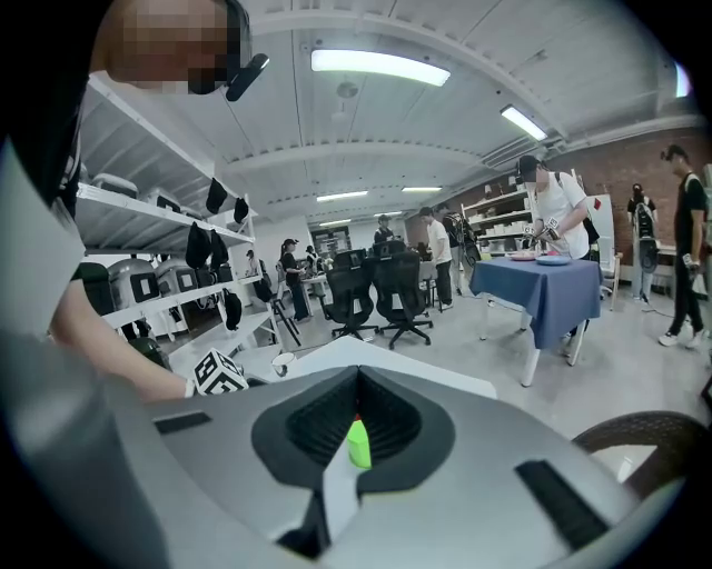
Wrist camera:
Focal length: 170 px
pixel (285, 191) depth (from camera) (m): 3.49
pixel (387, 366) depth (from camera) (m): 0.50
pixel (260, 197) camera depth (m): 3.36
